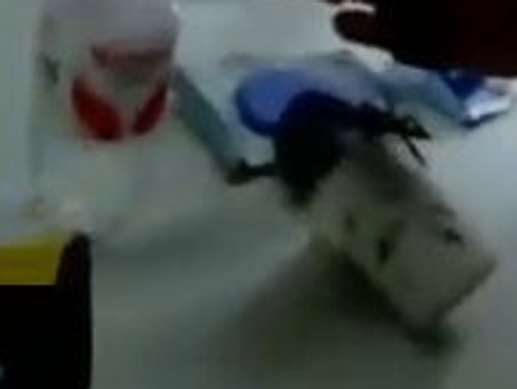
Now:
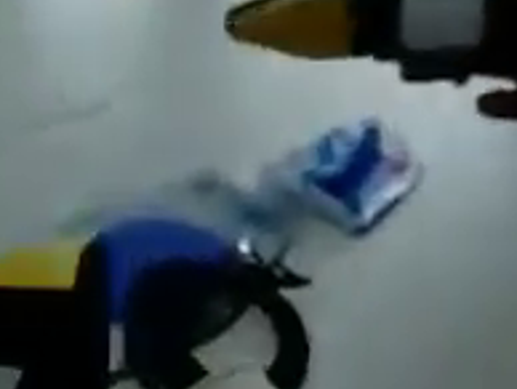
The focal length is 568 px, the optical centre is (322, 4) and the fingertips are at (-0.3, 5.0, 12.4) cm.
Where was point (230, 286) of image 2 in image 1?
[366, 124]
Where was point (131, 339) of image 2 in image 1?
[279, 145]
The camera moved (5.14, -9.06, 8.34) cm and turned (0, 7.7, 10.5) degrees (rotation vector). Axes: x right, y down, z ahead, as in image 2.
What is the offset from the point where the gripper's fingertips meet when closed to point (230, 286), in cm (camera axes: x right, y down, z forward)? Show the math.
In image 1: (366, 124)
Lens distortion: too large to triangulate
Estimated depth ≈ 32.1 cm
Right of the camera ≈ -5.7 cm
Down from the camera ≈ 17.7 cm
Offset = (right, down, depth) - fingertips = (-5.7, 17.7, 32.1) - (-0.3, 5.0, 12.4) = (-5.4, 12.7, 19.7) cm
Would closing now pinch that exact spot? no
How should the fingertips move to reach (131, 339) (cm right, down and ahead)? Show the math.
In image 1: (279, 145)
Lens distortion: too large to triangulate
Estimated depth ≈ 26.1 cm
Right of the camera ≈ -10.5 cm
Down from the camera ≈ 18.6 cm
Offset = (right, down, depth) - fingertips = (-10.5, 18.6, 26.1) - (-0.3, 5.0, 12.4) = (-10.2, 13.6, 13.7) cm
Would closing now pinch that exact spot? no
